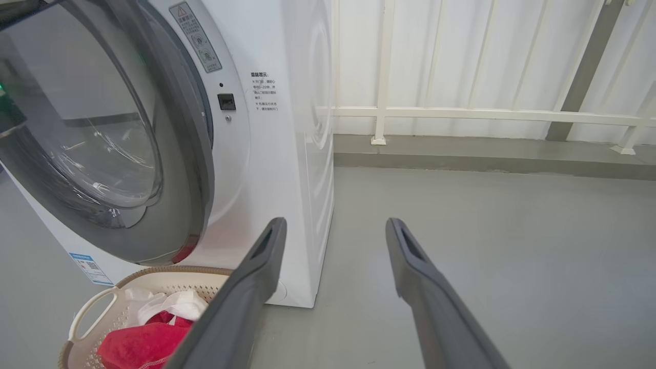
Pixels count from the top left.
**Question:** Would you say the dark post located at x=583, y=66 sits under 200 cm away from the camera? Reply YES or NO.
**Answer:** YES

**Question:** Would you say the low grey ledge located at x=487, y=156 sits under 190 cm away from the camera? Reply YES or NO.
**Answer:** YES

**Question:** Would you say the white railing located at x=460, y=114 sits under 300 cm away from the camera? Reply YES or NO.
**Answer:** YES

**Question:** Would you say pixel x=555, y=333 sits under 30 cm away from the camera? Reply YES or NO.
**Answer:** NO

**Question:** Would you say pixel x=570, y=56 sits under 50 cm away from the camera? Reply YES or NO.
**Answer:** NO

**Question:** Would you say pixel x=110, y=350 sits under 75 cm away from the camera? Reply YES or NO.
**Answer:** YES

